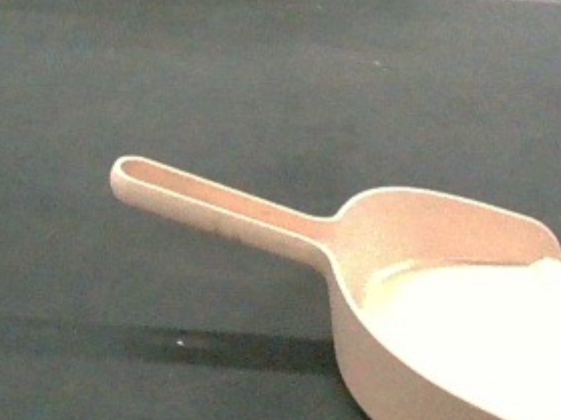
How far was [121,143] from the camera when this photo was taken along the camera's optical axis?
0.740 metres

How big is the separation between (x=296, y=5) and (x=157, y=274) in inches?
32.95

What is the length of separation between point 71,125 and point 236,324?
0.366 metres

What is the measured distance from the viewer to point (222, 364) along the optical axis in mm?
448

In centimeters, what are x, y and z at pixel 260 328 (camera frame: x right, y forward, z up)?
(-1.2, 48.0, -7.1)

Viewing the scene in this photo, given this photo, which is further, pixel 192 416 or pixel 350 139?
pixel 350 139

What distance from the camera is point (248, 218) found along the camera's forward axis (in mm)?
426

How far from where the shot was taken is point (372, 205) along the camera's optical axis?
0.503m

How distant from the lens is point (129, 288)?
513 millimetres

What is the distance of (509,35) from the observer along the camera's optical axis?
120.3 centimetres

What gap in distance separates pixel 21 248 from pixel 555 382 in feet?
1.165

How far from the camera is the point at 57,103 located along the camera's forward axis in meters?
0.826

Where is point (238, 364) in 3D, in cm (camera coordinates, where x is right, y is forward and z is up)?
(-2.4, 44.9, -8.7)

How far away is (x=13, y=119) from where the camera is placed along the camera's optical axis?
0.777 meters

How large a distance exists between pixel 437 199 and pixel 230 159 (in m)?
0.242

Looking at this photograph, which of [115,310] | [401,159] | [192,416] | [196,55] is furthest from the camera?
[196,55]

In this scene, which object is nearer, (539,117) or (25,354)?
(25,354)

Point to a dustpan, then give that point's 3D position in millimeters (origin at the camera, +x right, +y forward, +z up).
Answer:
(467, 354), at (107, 464, -84)
